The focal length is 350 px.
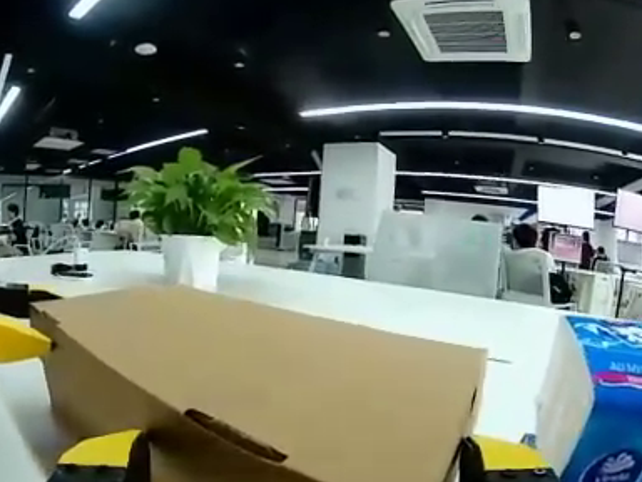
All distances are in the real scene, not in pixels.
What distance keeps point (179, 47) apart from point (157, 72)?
0.603 meters

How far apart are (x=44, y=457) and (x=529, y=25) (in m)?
2.868

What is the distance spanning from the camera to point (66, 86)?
3083mm

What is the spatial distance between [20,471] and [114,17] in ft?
10.861

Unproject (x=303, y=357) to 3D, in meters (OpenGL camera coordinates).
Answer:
(-0.008, -0.053, -0.156)

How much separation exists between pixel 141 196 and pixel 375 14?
246.5cm

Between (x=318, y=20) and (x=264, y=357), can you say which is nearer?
(x=264, y=357)

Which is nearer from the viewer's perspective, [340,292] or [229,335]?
[229,335]

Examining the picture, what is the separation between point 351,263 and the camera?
4353mm

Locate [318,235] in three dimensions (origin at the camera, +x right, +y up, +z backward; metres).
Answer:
(-0.038, 0.098, -5.877)

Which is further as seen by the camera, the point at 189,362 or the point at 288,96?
the point at 288,96

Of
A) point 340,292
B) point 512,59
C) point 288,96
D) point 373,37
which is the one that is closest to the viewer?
point 340,292

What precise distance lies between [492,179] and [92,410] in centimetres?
633.1

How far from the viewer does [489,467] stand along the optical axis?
7.4 cm

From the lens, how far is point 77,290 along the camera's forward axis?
64.8 cm

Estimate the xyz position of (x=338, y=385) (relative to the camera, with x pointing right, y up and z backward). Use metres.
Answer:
(0.007, -0.055, -0.128)

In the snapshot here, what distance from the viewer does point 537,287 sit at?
2.118 m

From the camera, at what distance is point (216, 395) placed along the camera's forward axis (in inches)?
4.40

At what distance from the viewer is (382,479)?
0.072m

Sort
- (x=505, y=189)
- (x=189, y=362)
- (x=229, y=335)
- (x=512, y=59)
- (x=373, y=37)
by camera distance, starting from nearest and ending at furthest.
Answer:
(x=189, y=362)
(x=229, y=335)
(x=512, y=59)
(x=373, y=37)
(x=505, y=189)

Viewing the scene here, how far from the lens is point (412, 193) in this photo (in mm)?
6065

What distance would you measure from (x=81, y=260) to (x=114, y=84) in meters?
3.335

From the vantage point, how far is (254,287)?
882 millimetres
